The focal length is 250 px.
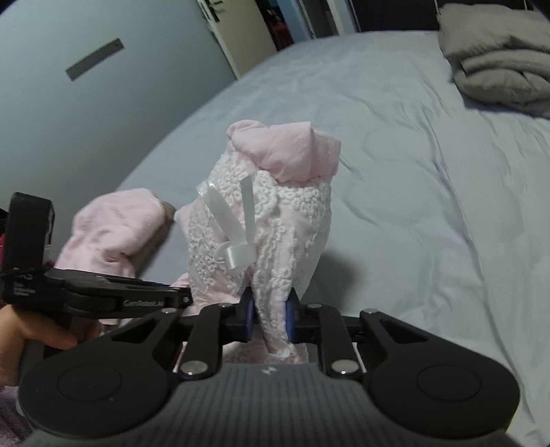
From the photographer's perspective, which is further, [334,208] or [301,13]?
[301,13]

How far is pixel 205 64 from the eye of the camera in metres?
1.62

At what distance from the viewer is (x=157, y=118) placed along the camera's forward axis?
146.7 centimetres

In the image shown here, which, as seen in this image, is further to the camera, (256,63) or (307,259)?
(256,63)

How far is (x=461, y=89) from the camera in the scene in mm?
403

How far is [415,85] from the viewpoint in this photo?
48.3cm

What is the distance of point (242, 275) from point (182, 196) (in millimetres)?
417

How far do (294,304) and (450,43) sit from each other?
0.72m

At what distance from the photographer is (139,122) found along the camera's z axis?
1367 millimetres

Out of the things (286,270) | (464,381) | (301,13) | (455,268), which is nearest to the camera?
(464,381)

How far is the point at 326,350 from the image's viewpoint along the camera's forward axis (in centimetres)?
6.5

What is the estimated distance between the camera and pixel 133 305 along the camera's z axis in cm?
20.9

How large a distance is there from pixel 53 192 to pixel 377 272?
5.015 ft

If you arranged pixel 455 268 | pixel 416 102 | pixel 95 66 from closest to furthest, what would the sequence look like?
pixel 455 268
pixel 416 102
pixel 95 66

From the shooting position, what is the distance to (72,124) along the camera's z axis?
1016 millimetres

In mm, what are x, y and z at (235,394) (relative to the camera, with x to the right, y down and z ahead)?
(-8, 35, 47)

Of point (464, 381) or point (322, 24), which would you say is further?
point (322, 24)

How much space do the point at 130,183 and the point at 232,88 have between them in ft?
1.92

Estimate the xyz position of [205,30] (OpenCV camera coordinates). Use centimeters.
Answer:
(-51.6, -155.7, 151.1)

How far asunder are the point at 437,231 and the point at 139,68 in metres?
1.75

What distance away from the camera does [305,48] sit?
1.09 meters

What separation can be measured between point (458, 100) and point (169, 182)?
682mm

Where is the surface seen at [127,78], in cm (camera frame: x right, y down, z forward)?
(-88.7, -93.3, 119.6)
